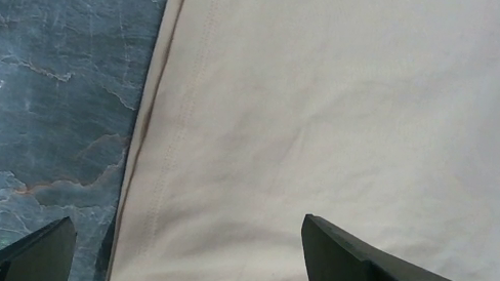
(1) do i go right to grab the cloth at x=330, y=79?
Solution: Yes
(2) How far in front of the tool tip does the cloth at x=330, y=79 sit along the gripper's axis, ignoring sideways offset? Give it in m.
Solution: 0.148 m
